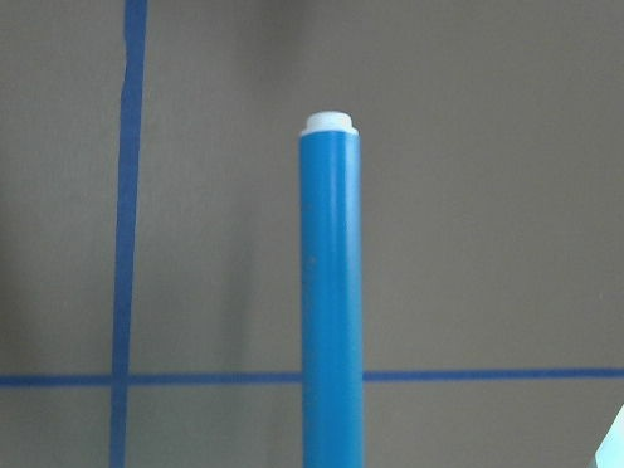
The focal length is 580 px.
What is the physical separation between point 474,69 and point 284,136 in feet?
0.363

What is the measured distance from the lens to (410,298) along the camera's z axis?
1.337 ft

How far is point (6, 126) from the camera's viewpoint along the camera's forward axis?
0.953ft

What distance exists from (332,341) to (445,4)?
0.746ft

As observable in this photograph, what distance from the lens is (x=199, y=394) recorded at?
1.384 feet

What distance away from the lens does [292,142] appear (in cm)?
32.6

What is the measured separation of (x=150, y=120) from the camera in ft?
0.995

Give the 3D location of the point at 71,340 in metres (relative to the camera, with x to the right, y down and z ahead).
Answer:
(-0.158, 0.070, 0.374)

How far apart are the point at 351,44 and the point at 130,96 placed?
0.387ft

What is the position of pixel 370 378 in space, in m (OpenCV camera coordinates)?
(0.044, 0.108, 0.443)

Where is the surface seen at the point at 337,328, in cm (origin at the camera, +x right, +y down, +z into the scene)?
(0.6, 2.2, 13.5)

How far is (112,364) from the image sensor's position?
390 mm

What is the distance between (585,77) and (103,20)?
0.870ft

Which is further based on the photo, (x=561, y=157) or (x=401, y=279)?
(x=401, y=279)

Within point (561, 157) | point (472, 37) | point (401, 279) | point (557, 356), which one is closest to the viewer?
point (472, 37)

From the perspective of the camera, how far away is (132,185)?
1.055 ft

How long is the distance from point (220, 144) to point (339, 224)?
0.650ft

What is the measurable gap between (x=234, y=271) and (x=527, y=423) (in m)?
0.305

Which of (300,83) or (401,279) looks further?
(401,279)

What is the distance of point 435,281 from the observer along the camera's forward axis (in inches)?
15.83

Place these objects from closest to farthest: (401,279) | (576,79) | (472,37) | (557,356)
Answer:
(472,37) → (576,79) → (401,279) → (557,356)

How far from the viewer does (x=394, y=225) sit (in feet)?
1.216

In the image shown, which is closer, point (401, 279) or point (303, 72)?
point (303, 72)
